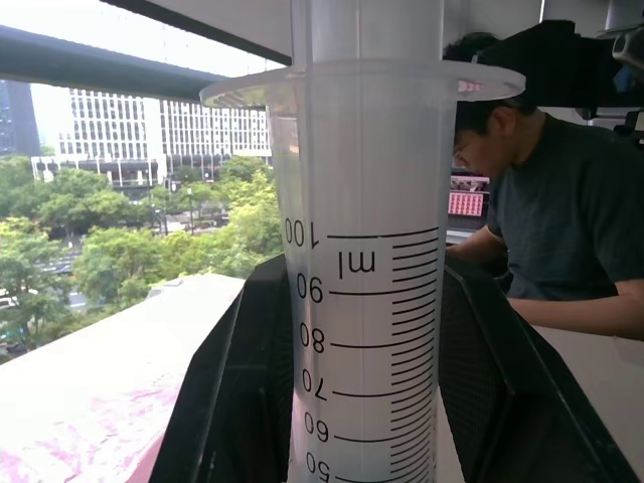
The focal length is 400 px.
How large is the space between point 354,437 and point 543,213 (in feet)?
2.76

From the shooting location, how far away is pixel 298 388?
85 mm

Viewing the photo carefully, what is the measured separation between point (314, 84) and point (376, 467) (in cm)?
7.6

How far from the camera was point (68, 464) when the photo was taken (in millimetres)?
309

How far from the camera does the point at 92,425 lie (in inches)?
13.86

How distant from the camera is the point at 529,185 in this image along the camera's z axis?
0.81 metres

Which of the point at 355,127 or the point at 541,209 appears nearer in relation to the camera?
the point at 355,127

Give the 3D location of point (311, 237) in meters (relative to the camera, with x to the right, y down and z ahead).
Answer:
(-0.002, -0.001, 0.072)

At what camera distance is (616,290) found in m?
0.73

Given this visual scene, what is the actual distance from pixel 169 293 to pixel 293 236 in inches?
27.69

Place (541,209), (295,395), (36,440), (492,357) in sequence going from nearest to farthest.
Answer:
(492,357) → (295,395) → (36,440) → (541,209)

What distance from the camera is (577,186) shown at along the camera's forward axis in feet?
2.41

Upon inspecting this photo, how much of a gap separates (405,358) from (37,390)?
45.9cm

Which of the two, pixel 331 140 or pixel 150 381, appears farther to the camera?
pixel 150 381

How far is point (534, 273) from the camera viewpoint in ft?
2.72

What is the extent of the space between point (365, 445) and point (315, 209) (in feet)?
0.16

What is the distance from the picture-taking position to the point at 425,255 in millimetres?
73

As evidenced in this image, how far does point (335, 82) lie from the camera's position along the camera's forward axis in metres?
0.06

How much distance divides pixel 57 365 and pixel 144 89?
0.57m

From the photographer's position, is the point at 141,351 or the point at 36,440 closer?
the point at 36,440

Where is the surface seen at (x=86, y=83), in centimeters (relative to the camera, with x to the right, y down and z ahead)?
(-41.4, -28.5, 69.2)

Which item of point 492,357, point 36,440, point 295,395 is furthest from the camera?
point 36,440

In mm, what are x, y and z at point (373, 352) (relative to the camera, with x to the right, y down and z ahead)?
(9, 20, 75)
